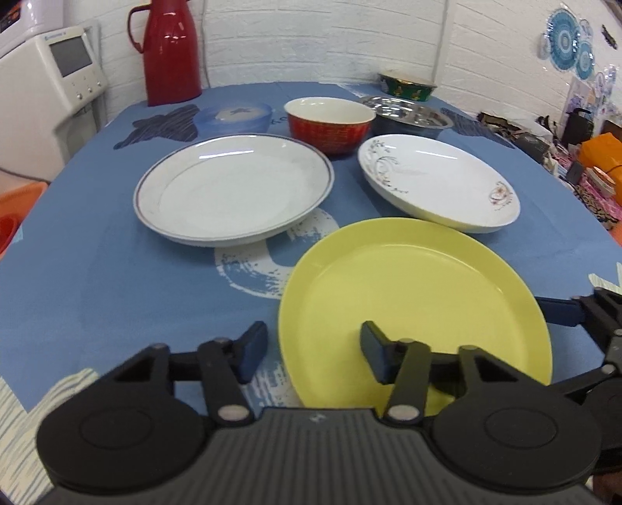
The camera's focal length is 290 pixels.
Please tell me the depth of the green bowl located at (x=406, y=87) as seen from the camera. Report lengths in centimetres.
59.9 centimetres
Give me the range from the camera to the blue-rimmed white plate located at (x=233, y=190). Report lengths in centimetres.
25.4 centimetres
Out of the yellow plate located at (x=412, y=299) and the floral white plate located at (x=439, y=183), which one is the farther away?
The floral white plate
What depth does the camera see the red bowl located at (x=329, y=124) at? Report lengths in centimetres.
27.3 centimetres
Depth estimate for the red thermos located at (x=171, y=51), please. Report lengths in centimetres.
43.9 centimetres
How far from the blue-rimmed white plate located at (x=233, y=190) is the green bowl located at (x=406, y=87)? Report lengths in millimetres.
572 millimetres
